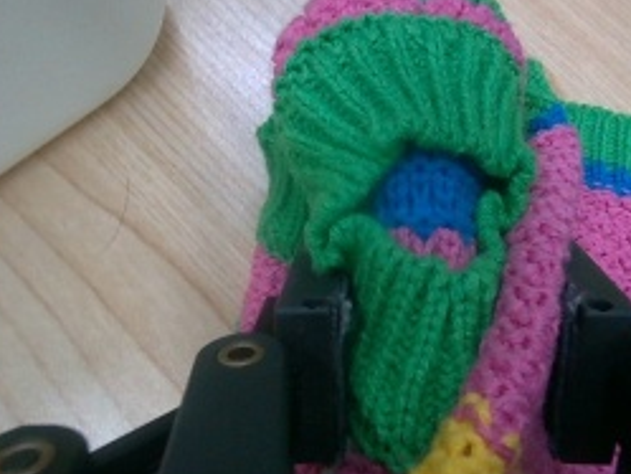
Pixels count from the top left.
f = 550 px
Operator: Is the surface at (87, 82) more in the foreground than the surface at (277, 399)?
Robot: No.
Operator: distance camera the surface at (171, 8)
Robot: Around 13.7 cm.
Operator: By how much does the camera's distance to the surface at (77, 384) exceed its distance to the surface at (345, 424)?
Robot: Around 3.3 cm.
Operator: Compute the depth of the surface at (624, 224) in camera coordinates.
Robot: Around 9.8 cm.
